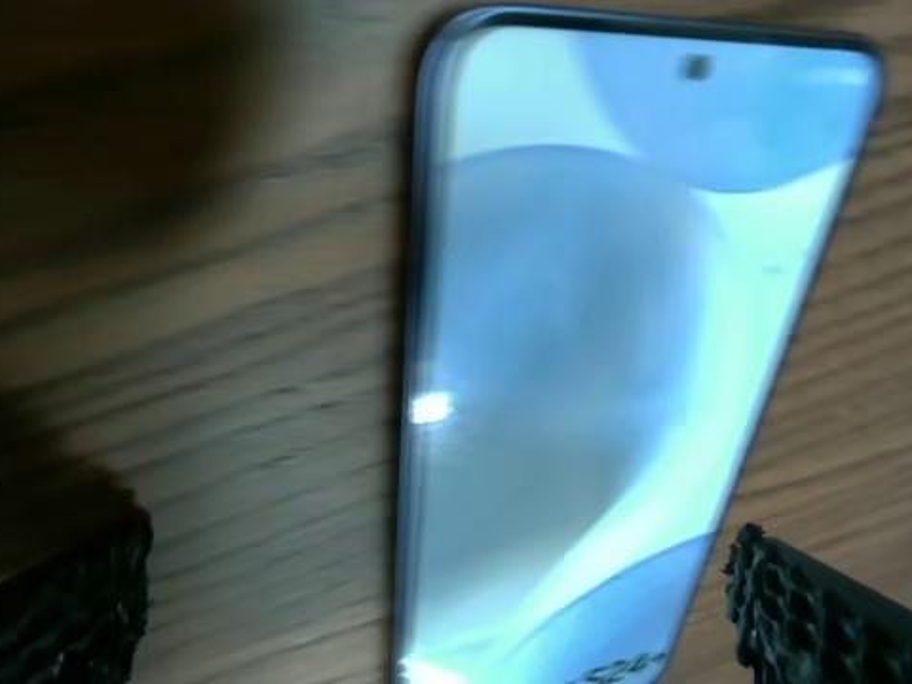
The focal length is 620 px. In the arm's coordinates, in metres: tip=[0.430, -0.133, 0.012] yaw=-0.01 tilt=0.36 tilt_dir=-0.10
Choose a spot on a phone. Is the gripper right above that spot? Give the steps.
Phone: pixel (639, 141)
Spot straight below the gripper: (413, 509)
Offset right in the image ≈ 0.032 m
Offset up in the image ≈ 0.059 m
Image right, in the arm's axes = (cos(yaw), sin(yaw)) = (cos(-0.01), sin(-0.01)) = (1.000, -0.010)
Image up, in the arm's axes = (-sin(yaw), cos(yaw)) = (0.010, 1.000)
Move = offset right × image right + offset up × image up = 0.032 × (1.000, -0.010) + 0.059 × (0.010, 1.000) = (0.033, 0.059) m
New position = tip + move = (0.430, -0.133) + (0.033, 0.059) = (0.463, -0.074) m
Distance to move = √(0.033² + 0.059²) = 0.068 m
Lined up (within 0.02 m)? 0.068 ≥ 0.02, so no
